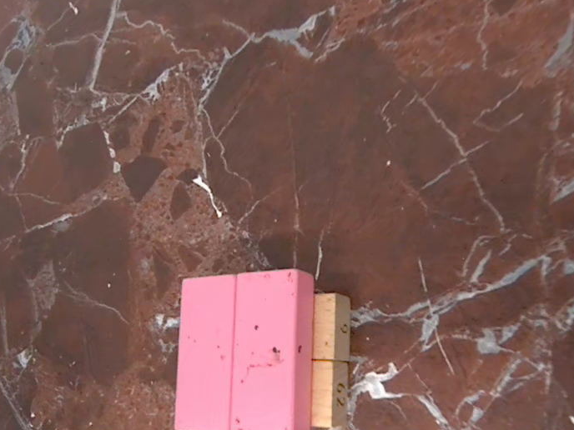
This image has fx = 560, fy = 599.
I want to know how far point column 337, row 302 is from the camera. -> 222mm
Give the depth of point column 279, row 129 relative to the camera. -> 274mm
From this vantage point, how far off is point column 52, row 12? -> 392mm
